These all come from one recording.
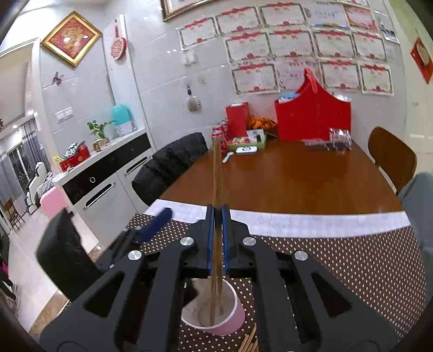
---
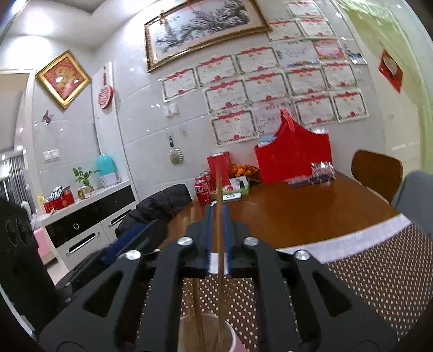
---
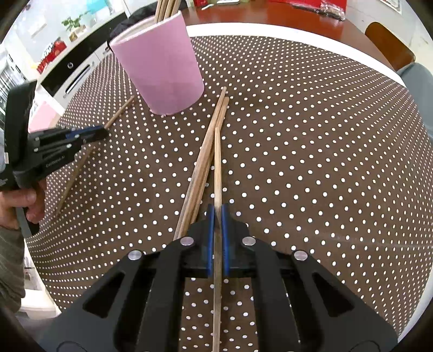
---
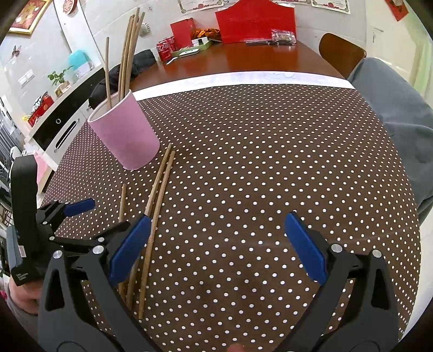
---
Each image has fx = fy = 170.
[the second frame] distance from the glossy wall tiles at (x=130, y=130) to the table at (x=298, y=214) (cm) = 131.3
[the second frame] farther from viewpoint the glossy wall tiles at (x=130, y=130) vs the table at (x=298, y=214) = glossy wall tiles
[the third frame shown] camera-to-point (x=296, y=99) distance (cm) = 16.6
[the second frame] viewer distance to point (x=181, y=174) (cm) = 116.9
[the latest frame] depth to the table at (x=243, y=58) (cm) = 47.5
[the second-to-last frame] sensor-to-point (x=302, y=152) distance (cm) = 14.0
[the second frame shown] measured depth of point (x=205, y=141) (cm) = 107.6
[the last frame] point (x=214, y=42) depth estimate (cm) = 77.1
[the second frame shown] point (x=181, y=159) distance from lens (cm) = 114.6
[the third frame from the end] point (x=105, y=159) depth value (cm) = 121.0
